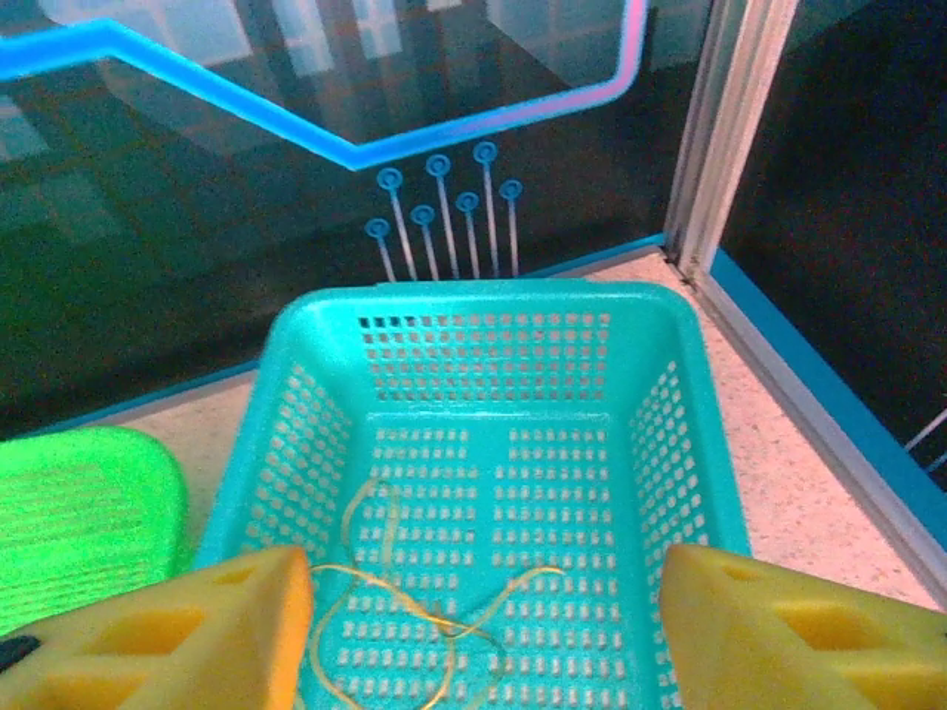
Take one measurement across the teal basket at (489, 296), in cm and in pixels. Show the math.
Real size ≈ 26.4 cm
Edges: (216, 494), (739, 494)
Size in pixels = 739 − 216 = 523 px
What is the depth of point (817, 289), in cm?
43.9
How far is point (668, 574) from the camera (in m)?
0.091
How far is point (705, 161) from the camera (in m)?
0.469
